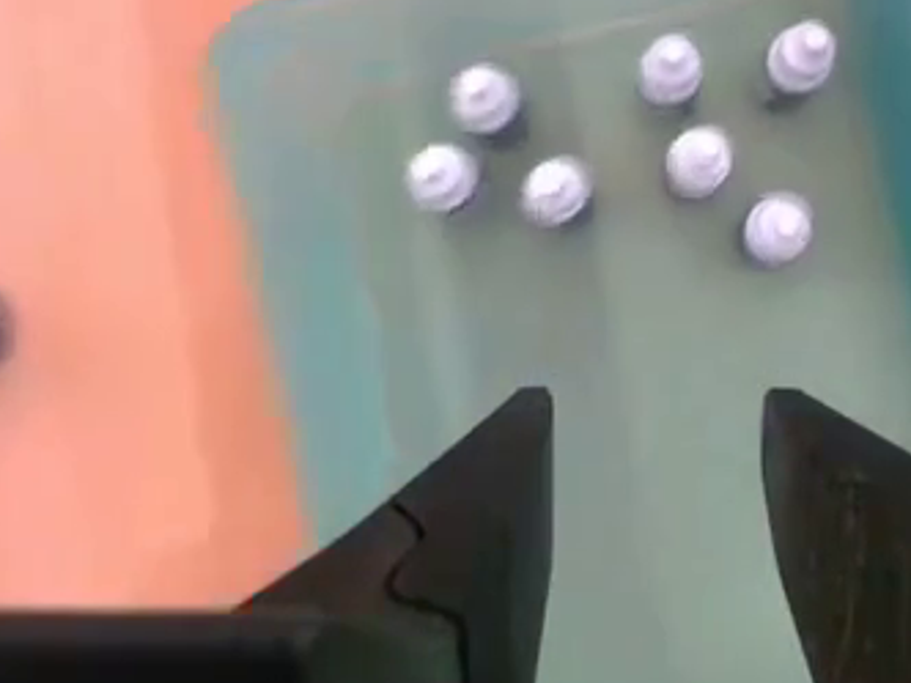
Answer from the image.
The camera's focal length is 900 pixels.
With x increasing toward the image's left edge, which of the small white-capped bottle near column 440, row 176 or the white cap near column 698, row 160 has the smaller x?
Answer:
The white cap.
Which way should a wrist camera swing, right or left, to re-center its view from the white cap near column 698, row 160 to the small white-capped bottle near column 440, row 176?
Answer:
Left.
